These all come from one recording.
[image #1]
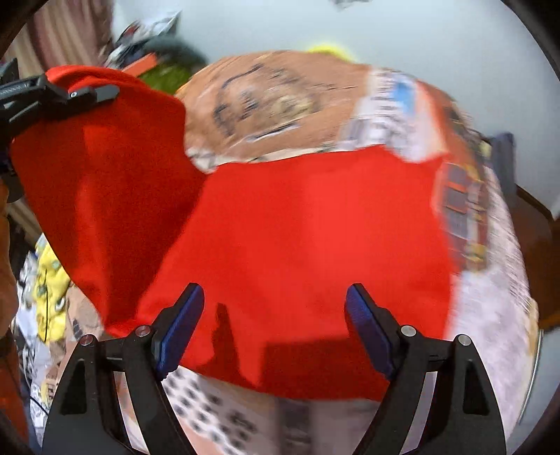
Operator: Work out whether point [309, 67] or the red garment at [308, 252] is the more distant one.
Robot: point [309, 67]
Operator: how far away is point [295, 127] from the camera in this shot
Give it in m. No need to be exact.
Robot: 0.35
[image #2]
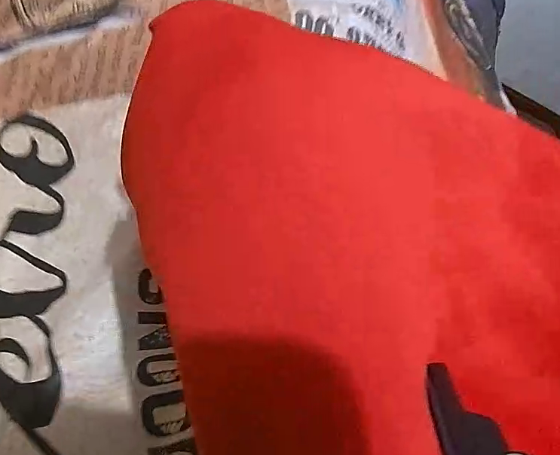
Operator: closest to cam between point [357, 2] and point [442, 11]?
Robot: point [357, 2]
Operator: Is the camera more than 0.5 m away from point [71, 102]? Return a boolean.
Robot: false
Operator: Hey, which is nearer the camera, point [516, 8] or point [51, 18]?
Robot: point [51, 18]
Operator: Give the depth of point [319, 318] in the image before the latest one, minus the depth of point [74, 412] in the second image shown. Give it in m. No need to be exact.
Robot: -0.02
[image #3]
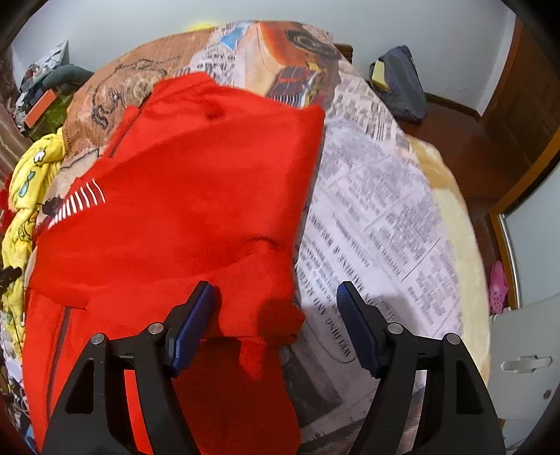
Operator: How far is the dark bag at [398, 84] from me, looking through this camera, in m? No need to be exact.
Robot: 0.83
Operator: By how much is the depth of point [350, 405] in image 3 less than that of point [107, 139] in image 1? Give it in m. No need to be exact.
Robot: 0.04
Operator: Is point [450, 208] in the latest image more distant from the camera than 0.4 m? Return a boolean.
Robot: false
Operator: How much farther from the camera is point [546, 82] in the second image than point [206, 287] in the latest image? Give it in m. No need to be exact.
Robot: 1.55
